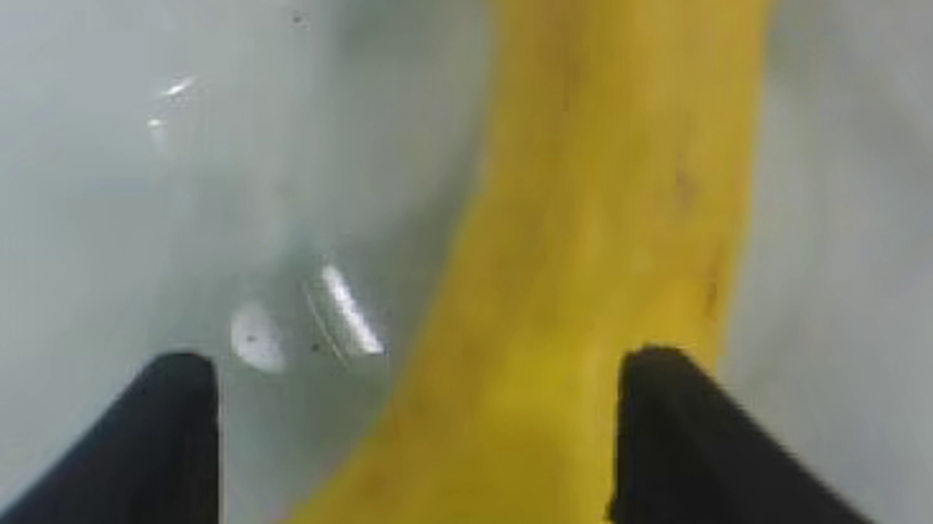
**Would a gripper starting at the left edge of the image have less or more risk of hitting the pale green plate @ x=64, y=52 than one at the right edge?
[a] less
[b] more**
b

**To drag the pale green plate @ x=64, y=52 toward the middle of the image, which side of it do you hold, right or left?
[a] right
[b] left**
a

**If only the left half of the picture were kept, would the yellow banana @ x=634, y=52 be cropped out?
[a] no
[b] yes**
b

